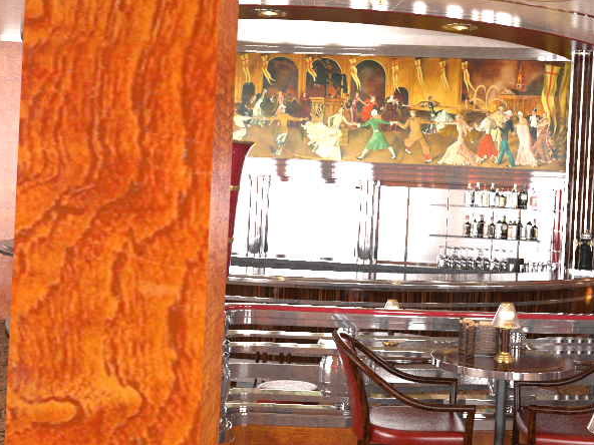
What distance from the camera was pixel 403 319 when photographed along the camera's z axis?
166 inches

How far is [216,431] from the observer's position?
182 centimetres

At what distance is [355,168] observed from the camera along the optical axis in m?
11.0

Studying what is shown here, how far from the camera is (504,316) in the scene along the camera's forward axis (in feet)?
12.5

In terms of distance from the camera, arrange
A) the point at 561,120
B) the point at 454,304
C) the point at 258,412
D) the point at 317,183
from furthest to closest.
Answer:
the point at 317,183, the point at 561,120, the point at 454,304, the point at 258,412

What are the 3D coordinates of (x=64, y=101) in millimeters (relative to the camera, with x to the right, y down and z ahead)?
(-405, -212, 1594)

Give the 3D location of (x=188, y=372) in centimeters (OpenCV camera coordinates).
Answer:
(-19, 26, 159)

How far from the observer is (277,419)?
166 inches

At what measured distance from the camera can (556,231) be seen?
10559 mm

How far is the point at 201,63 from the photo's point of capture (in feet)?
5.17

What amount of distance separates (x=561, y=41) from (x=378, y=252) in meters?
3.54

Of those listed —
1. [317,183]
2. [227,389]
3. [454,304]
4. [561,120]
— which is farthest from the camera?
[317,183]

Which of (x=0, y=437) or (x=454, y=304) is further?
(x=454, y=304)

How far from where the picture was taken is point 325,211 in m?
11.4

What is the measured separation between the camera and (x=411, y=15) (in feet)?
27.4

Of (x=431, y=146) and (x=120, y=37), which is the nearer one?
(x=120, y=37)

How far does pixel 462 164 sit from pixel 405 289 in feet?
10.1

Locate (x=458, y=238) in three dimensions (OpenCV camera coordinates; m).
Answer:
(2.01, 0.20, 11.01)

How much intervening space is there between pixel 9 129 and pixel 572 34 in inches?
278

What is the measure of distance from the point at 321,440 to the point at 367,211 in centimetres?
698

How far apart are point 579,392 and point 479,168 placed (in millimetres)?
3238

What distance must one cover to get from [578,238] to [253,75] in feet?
14.8

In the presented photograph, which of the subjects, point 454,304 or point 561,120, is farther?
point 561,120
